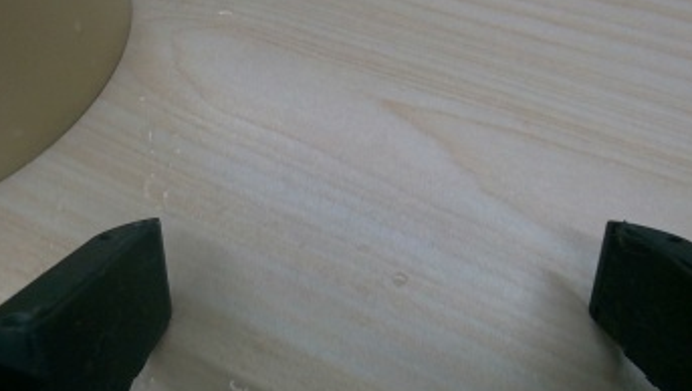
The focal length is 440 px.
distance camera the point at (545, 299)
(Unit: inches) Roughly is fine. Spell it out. Four inches.
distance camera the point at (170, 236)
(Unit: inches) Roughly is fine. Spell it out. Four inches.
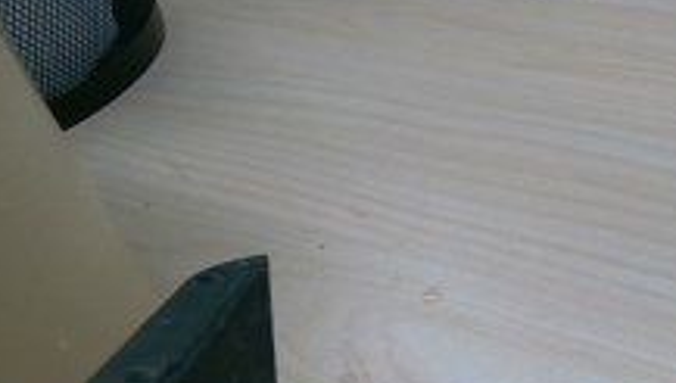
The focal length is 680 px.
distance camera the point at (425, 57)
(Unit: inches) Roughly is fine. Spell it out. Thirteen inches.
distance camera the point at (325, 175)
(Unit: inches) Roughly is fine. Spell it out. Eleven inches.
